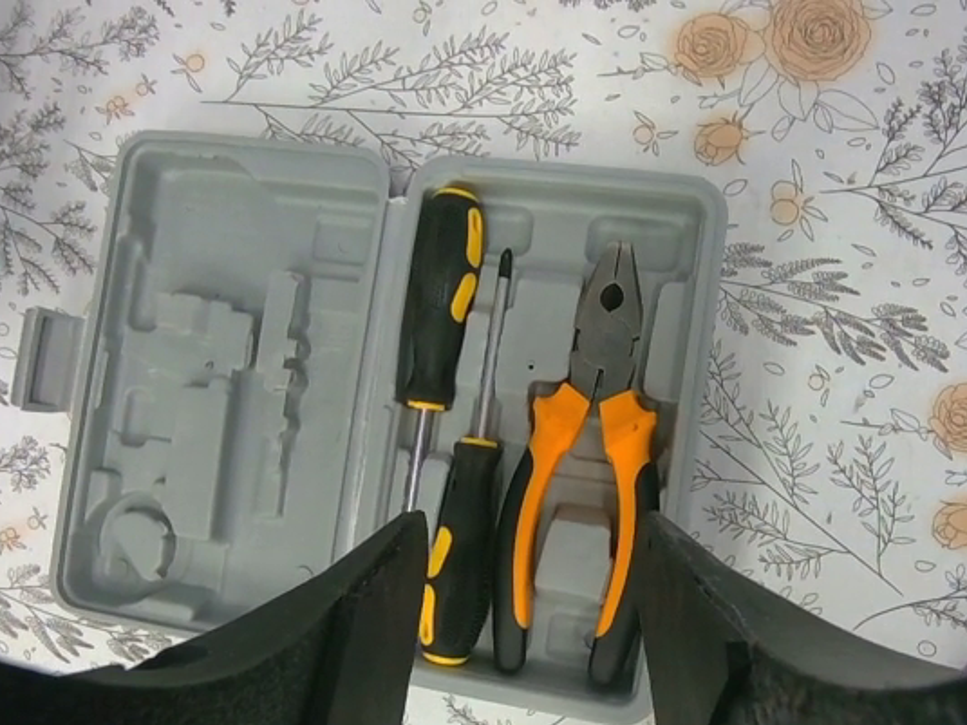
<question>After the wrist spins the camera 180 degrees about its viewing axis, where does the case at (223, 380) appear, right or left? Format: JSON</question>
<answer>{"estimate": "right"}</answer>
<question>After a horizontal flip of this frame, like a selfie preview, where would the case at (223, 380) appear: right or left? Format: JSON</question>
<answer>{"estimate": "right"}</answer>
<question>If a pointer moved straight across the picture from left to right, would it pass the black-and-orange screwdriver at (450, 226) before the pliers at (608, 320)? Format: JSON</question>
<answer>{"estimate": "yes"}</answer>
<question>If a robot sorting these two by position mixed up its rule and ordered them right-to-left instead of left-to-right, which comes first, the pliers at (608, 320) or the black-and-orange screwdriver at (450, 226)? Format: JSON</question>
<answer>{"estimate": "the pliers"}</answer>
